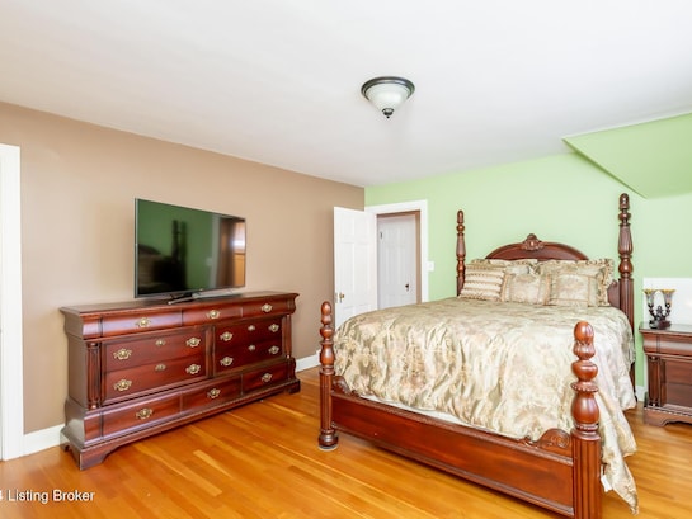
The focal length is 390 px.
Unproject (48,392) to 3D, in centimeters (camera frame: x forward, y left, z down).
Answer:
(291, 214, 96)

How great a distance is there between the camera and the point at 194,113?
2.88 metres

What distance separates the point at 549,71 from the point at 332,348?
2217 mm

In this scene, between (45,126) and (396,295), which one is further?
(396,295)

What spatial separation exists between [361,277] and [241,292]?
1654mm

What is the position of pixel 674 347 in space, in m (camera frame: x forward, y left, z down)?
(2.83, -2.50, 0.67)

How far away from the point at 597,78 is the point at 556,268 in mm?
1855

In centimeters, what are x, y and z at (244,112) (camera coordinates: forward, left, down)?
(285, 73, -106)

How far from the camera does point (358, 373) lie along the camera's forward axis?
2645 millimetres

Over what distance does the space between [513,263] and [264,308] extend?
255cm

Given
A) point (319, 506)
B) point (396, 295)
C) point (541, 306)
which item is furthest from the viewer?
point (396, 295)

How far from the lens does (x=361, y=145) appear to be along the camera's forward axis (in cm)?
359

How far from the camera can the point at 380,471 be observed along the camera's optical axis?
7.82 feet

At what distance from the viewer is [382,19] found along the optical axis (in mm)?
1747

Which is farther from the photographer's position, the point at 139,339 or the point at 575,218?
the point at 575,218

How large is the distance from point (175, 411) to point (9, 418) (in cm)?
102

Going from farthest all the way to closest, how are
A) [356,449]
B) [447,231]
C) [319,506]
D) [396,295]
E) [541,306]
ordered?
[396,295]
[447,231]
[541,306]
[356,449]
[319,506]

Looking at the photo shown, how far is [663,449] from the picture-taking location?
8.22 feet

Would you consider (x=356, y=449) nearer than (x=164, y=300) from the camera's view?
Yes

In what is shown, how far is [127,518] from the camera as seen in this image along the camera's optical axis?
205 cm

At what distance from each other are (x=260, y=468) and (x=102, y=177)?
251 centimetres

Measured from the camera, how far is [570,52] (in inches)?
78.0

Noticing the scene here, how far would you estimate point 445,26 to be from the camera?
1789mm
